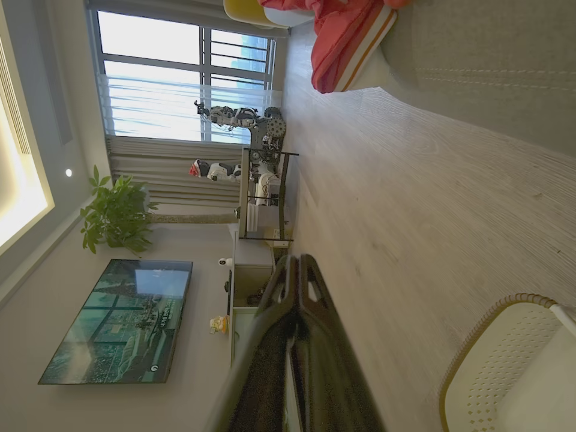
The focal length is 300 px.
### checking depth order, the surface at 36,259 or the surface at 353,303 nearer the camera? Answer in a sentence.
Depth-wise, of the surface at 36,259 and the surface at 353,303, the nearer is the surface at 353,303.

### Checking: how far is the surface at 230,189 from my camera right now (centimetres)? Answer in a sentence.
The scene depth at the surface at 230,189 is 376 cm.

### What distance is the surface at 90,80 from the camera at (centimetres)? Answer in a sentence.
The surface at 90,80 appears at a camera distance of 318 cm.

